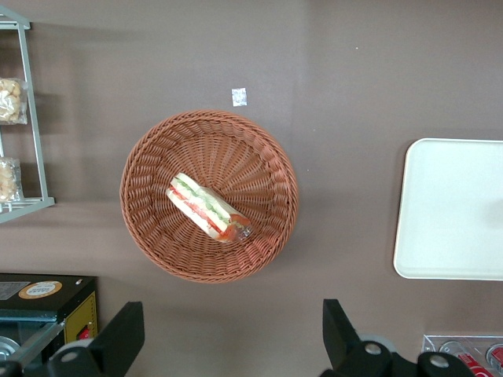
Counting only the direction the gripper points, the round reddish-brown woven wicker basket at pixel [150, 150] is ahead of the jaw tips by 13.8 in.
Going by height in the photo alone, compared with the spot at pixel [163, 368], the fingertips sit higher.
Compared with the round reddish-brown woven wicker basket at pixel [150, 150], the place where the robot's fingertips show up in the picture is lower.
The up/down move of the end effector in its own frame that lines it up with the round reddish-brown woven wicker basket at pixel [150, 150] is 2.6 in up.
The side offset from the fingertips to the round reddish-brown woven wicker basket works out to 6.1 in to the left.
